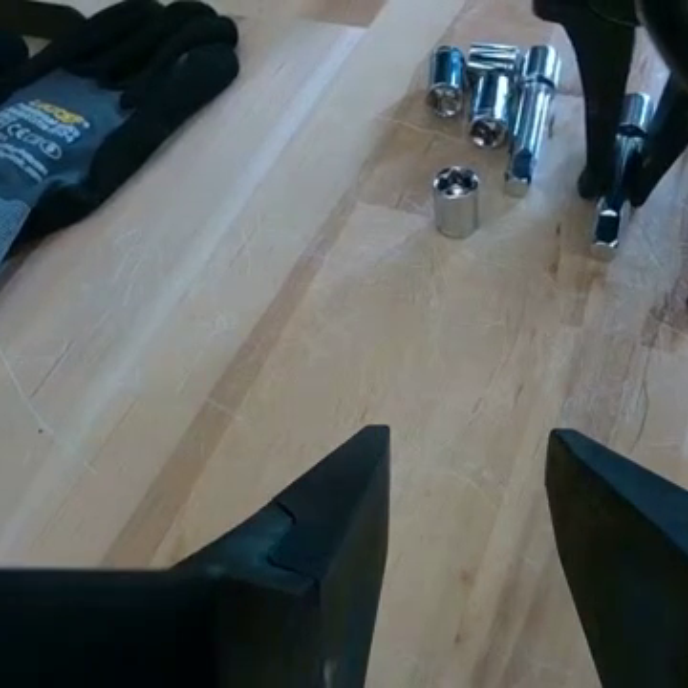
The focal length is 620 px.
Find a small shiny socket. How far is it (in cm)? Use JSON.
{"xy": [455, 182], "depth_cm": 21.8}
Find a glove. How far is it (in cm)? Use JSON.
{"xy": [0, 171], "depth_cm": 24.5}
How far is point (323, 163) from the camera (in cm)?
25.8
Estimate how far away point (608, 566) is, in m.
0.079
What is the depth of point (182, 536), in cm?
18.2
